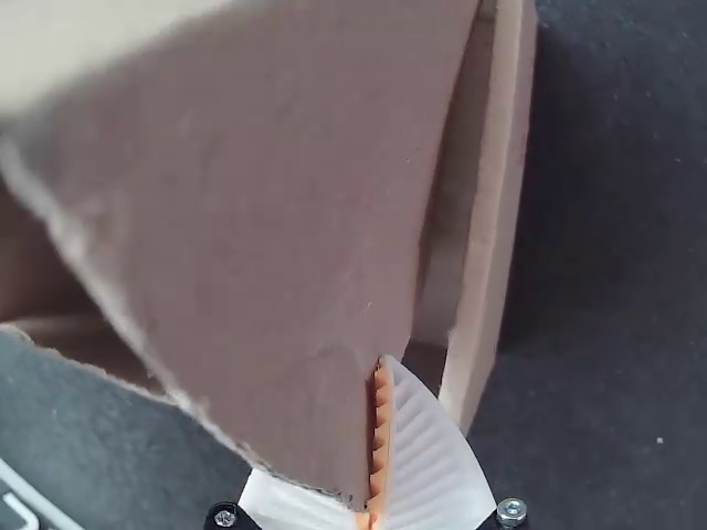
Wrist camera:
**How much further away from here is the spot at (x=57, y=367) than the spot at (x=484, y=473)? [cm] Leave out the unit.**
7.0

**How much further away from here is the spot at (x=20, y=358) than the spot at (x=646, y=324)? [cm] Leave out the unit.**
11.3

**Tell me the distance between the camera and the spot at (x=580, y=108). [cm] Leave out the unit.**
19.5

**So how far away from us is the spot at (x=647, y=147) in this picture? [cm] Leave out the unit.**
18.9

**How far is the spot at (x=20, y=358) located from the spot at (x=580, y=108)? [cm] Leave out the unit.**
32.9

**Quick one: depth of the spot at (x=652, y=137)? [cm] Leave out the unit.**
18.8

